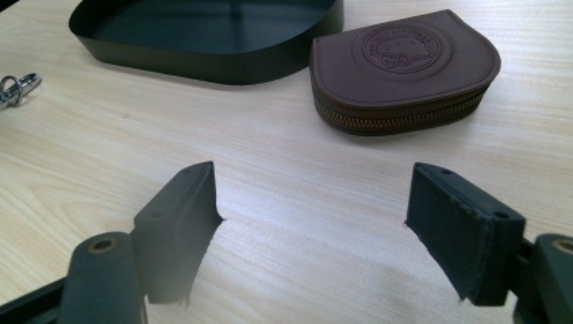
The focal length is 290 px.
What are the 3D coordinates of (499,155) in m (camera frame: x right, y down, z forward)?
(0.116, -0.003, 0.159)

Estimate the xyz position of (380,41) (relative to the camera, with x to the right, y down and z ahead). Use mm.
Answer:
(61, -78, 190)

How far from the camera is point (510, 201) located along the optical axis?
0.144 metres

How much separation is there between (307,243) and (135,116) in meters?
0.176

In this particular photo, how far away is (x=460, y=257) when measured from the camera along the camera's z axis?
7.4 cm

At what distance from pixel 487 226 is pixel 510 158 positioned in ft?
0.396

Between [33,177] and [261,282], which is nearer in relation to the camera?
[261,282]

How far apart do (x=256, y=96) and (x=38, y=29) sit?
1.180 feet

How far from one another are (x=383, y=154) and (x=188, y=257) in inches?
5.12

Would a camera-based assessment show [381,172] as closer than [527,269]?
No

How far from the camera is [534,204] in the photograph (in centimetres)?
14.1

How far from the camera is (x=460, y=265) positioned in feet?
0.245

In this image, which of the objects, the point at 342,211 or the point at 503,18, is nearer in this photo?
the point at 342,211

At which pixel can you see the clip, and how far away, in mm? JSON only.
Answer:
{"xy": [16, 85], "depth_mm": 289}

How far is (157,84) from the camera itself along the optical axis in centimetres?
25.7

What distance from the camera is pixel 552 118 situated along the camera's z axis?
0.545 ft

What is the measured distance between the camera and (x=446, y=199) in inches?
3.07

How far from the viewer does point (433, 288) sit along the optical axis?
0.129m
